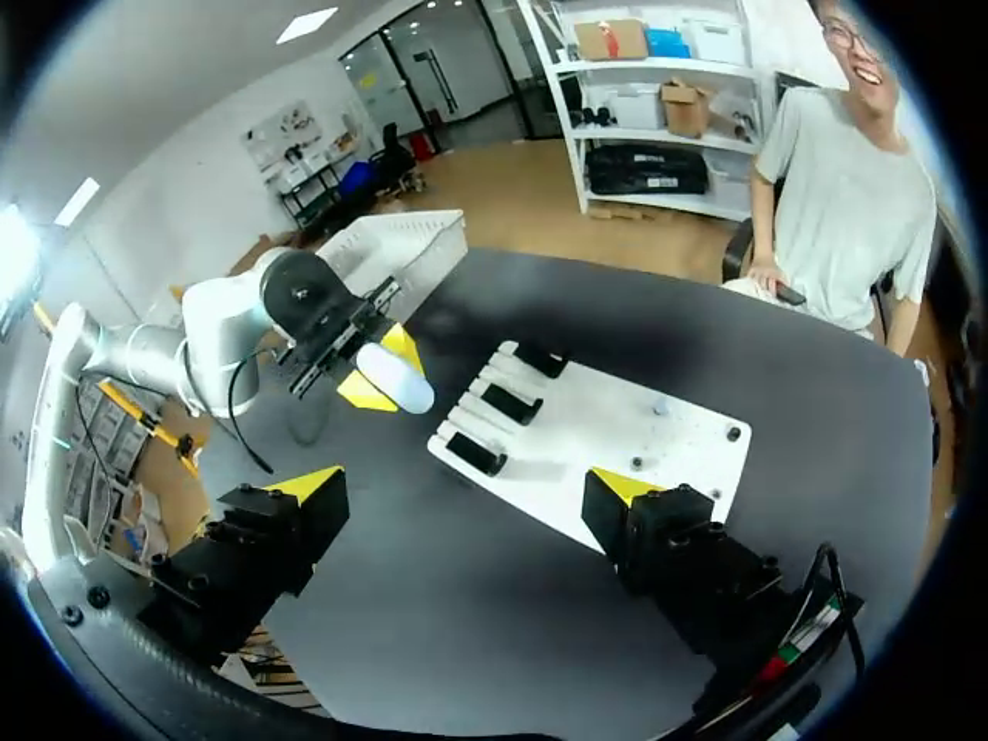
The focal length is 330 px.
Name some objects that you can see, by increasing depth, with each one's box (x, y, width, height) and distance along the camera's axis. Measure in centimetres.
white board: [428, 341, 324, 210], 29.8 cm
white plastic basket: [316, 210, 150, 113], 63.9 cm
white metal shelf: [573, 125, 187, 29], 98.0 cm
white storage bin: [610, 85, 54, 45], 110.6 cm
white metal shelf: [587, 190, 163, 32], 135.2 cm
black office chair: [369, 122, 56, 71], 283.5 cm

